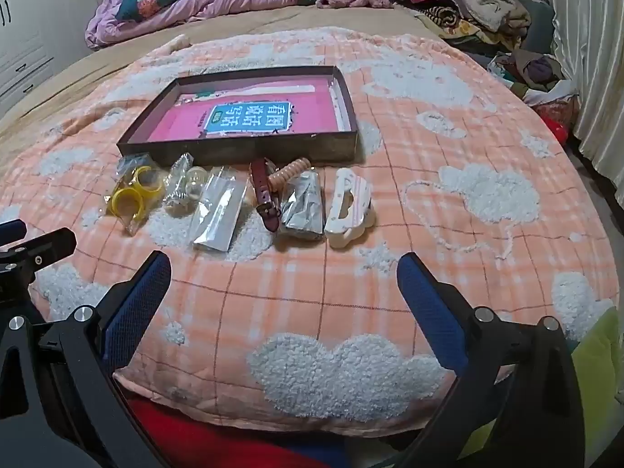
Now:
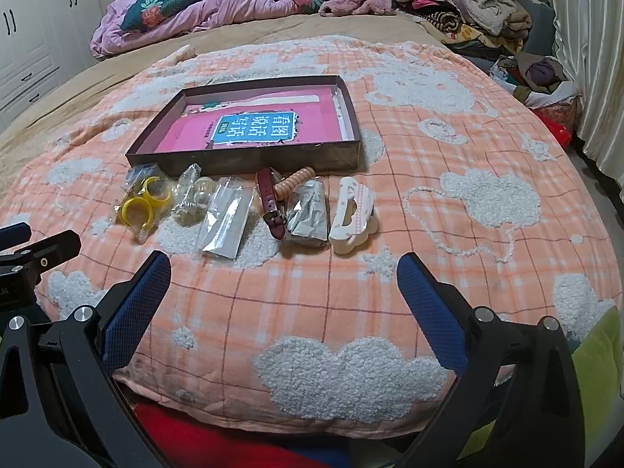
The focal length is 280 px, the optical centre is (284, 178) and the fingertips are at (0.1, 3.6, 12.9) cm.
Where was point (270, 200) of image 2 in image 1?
[264, 191]
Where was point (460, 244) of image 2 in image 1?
[459, 240]
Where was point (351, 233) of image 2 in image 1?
[348, 226]
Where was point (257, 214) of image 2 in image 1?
[250, 205]
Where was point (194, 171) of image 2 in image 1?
[186, 161]
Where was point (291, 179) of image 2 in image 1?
[286, 170]
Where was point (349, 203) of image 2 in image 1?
[346, 195]
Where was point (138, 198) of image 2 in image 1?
[128, 188]
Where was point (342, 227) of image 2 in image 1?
[338, 220]
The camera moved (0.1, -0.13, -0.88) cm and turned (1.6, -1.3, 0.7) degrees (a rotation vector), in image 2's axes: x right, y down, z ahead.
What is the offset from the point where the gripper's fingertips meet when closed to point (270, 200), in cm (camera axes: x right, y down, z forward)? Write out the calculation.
Same point in image 1: (264, 191)
Lens distortion: small
Without the rotation = (264, 191) rotated by (-1.6, 1.3, -0.7) degrees = (271, 199)
Shift in x = 271 - 270 = 1 px, too small to triangulate
Depth by eye ≈ 26.2 cm
Right of the camera = (x - centre x) * depth / focal length = (270 - 284) * 26.2 / 280 = -1.3 cm
Down from the camera = (y - centre y) * depth / focal length = (200 - 178) * 26.2 / 280 = 2.1 cm
From the fingertips = (right, down, depth) - fingertips = (-1.3, 2.1, 26.2) - (0.1, 3.6, 12.9) = (-1.4, -1.5, 13.3) cm
Would the fingertips close on that exact spot? no
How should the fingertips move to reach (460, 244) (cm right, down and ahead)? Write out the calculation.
Same point in image 1: (459, 240)
Lens distortion: too large to triangulate
Depth by eye ≈ 22.4 cm
Right of the camera ≈ 17.0 cm
Down from the camera ≈ 6.4 cm
From the fingertips = (right, down, depth) - fingertips = (17.0, 6.4, 22.4) - (0.1, 3.6, 12.9) = (16.9, 2.8, 9.5) cm
Would the fingertips close on that exact spot? no
